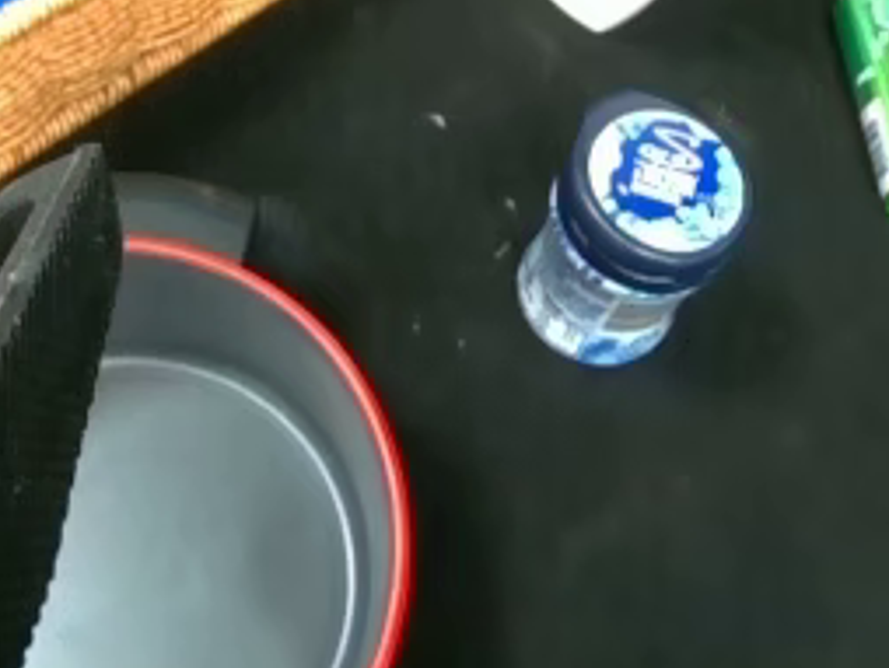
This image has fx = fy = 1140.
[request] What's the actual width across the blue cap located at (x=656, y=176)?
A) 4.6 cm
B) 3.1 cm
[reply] A
